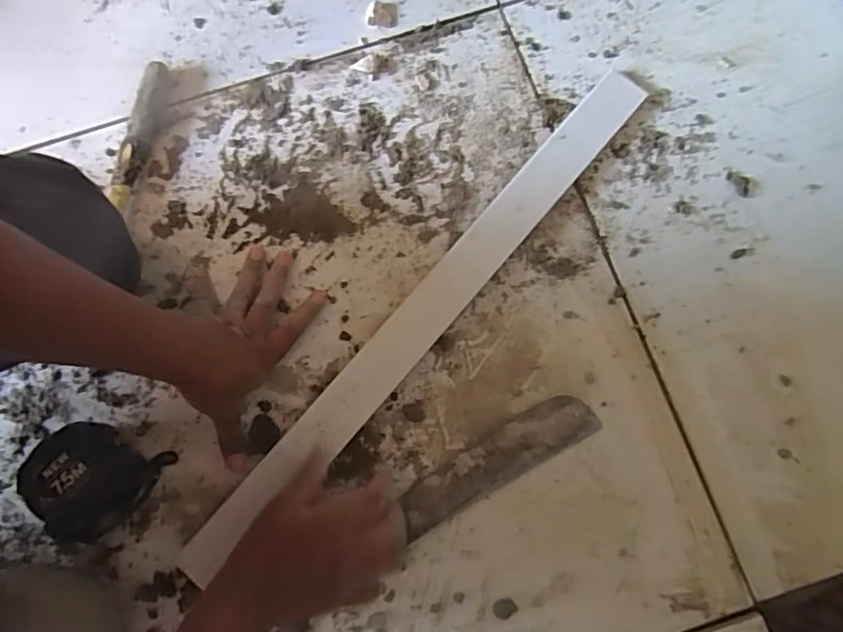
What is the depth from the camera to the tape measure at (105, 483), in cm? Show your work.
Edges: (16, 492), (176, 455)
Actual size across the line of sight ≈ 13.7 cm
Size in the image = √((176 - 16)² + (492 - 455)²) = 164 px
Focal length ≈ 560 px
Distance from the camera = focal length · actual size / size in the image = 560 · 13.7 / 164 = 46.8 cm
